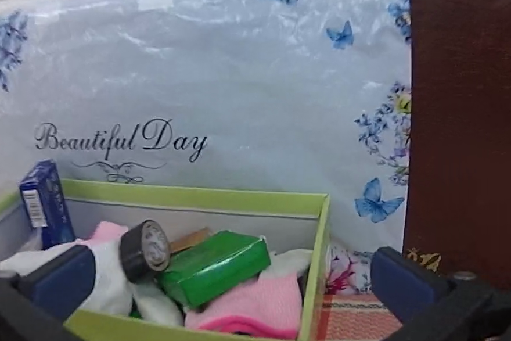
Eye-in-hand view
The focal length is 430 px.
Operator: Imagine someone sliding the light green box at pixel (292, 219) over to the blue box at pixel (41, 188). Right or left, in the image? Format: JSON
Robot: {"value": "left"}
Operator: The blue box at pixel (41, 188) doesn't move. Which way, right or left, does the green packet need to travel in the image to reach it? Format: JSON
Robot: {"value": "left"}
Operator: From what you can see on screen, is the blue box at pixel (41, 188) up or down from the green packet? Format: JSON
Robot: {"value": "up"}
